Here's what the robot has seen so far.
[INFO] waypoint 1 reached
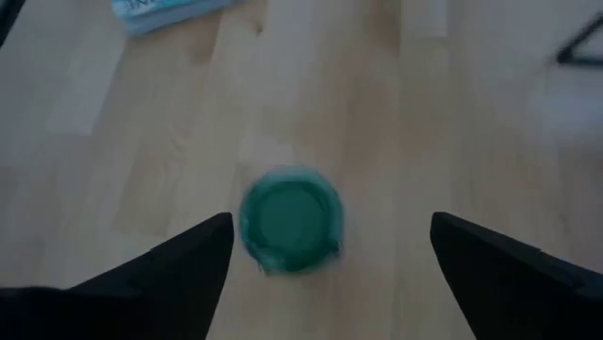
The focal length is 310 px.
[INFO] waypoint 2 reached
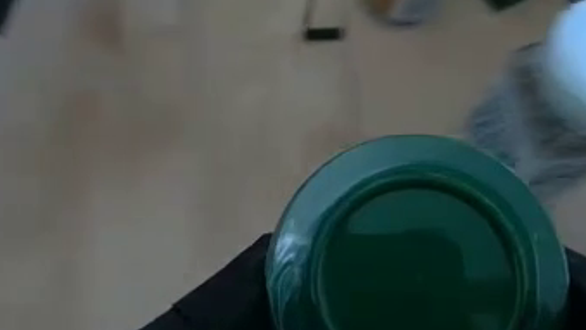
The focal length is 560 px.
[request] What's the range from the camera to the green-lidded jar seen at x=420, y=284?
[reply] Somewhere near 3.1 inches.
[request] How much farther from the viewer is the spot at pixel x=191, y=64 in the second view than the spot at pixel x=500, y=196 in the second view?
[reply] The spot at pixel x=191, y=64 in the second view is farther by 14.3 inches.
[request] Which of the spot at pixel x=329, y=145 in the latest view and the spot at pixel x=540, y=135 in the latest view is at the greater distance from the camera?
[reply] The spot at pixel x=329, y=145 in the latest view is more distant.
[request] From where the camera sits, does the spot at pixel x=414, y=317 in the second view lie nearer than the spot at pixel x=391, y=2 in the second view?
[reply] yes
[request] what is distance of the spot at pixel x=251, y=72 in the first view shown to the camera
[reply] Roughly 10.9 inches.
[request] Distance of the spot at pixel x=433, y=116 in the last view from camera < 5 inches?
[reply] no
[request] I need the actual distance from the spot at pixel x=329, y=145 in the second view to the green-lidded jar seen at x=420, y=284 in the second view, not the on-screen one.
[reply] About 13.7 inches apart.
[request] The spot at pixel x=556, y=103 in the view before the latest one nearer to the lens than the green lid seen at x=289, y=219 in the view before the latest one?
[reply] no
